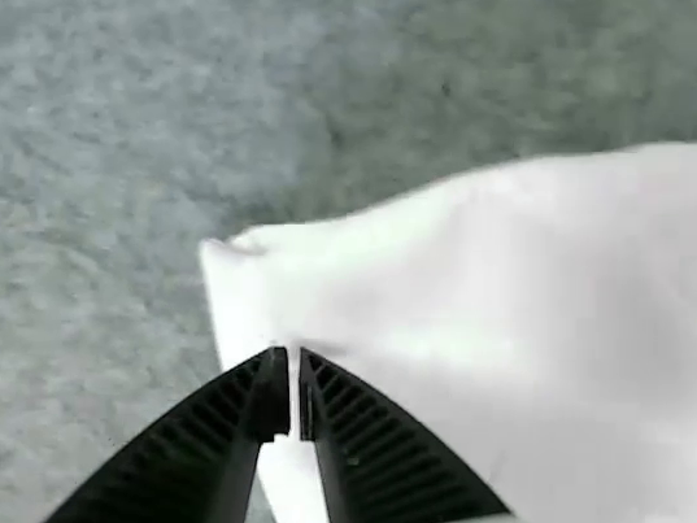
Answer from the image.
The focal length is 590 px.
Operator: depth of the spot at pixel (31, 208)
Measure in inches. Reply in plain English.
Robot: Seen from the camera, the spot at pixel (31, 208) lies at a depth of 5.5 in.
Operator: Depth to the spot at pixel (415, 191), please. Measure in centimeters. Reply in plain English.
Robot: The spot at pixel (415, 191) appears at a camera distance of 14.6 cm.
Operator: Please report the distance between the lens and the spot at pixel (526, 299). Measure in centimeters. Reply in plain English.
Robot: The camera sees the spot at pixel (526, 299) at a depth of 14.7 cm.
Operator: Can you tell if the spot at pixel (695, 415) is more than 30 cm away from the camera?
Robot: no
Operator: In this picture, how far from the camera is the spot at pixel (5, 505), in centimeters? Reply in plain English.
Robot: The range from the camera to the spot at pixel (5, 505) is 16.5 cm.
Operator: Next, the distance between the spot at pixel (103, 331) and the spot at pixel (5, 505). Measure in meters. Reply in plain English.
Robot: The distance separating the spot at pixel (103, 331) and the spot at pixel (5, 505) is roughly 0.065 m.
